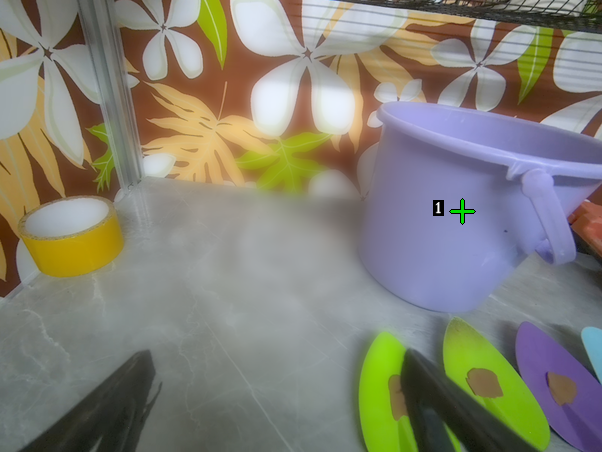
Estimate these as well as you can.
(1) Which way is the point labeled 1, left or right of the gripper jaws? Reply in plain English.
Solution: I'd say right.
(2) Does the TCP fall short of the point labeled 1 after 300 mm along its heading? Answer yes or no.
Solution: no
